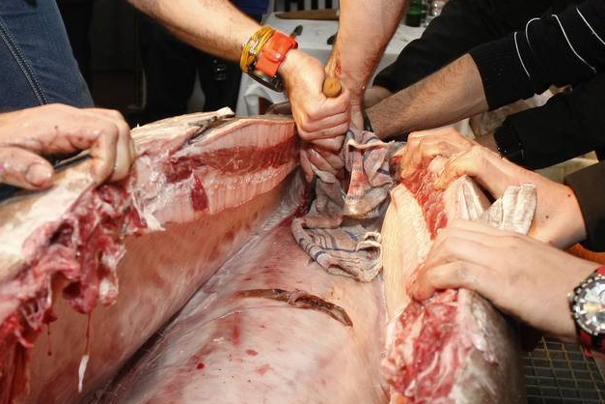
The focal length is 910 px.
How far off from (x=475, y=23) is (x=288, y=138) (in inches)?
61.0

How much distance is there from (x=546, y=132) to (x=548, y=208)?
3.30 ft

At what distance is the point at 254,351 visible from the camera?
1.47 m

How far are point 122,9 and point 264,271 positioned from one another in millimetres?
5701

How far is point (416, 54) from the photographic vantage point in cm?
302

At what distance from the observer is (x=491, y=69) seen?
2.71 m

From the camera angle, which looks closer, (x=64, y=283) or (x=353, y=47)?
(x=64, y=283)

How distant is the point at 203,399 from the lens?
1.36 m

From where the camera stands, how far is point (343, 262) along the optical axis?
1789 millimetres

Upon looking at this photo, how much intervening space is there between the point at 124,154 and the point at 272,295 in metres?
0.52

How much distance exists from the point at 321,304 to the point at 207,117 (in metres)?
0.39

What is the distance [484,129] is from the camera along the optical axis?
3370mm

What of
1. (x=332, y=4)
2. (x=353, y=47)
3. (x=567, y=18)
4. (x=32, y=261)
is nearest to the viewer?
(x=32, y=261)

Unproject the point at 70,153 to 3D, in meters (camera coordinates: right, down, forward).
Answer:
(-0.31, -0.06, 1.21)

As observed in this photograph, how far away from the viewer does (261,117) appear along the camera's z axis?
71.1 inches

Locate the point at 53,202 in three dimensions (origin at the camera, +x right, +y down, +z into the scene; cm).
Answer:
(-30, 0, 109)

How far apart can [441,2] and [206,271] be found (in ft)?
10.5

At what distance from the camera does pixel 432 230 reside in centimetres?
163

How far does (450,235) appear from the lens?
132cm

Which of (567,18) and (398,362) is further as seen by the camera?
(567,18)

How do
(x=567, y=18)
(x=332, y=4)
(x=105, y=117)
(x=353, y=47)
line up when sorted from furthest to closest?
(x=332, y=4) → (x=567, y=18) → (x=353, y=47) → (x=105, y=117)

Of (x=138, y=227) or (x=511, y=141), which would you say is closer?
(x=138, y=227)

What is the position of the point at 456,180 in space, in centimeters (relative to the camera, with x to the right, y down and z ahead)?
(29, -4, 170)
